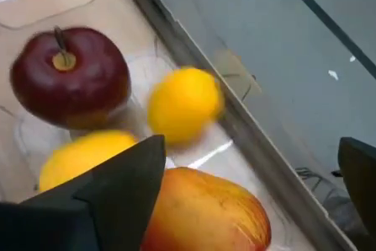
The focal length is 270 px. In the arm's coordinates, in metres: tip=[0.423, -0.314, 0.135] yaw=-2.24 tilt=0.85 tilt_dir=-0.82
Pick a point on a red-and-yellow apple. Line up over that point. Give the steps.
Red-and-yellow apple: at (202, 209)
Where the gripper would land: (227, 181)
Offset right in the image ≈ -0.015 m
Offset up in the image ≈ -0.017 m
Image right, in the arm's axes = (cos(yaw), sin(yaw)) = (cos(-2.24), sin(-2.24)) = (-0.620, -0.784)
Image up, in the arm's axes = (-sin(yaw), cos(yaw)) = (0.784, -0.620)
Move = offset right * image right + offset up * image up = -0.015 * (-0.620, -0.784) + (-0.017) * (0.784, -0.620) = (-0.004, 0.022) m
Target = tip + move = (0.423, -0.314) + (-0.004, 0.022) = (0.419, -0.292) m
Length of the move = sqrt((-0.004)^2 + 0.022^2) = 0.022 m
Already lined up (within 0.02 m)? 0.022 >= 0.02, so no
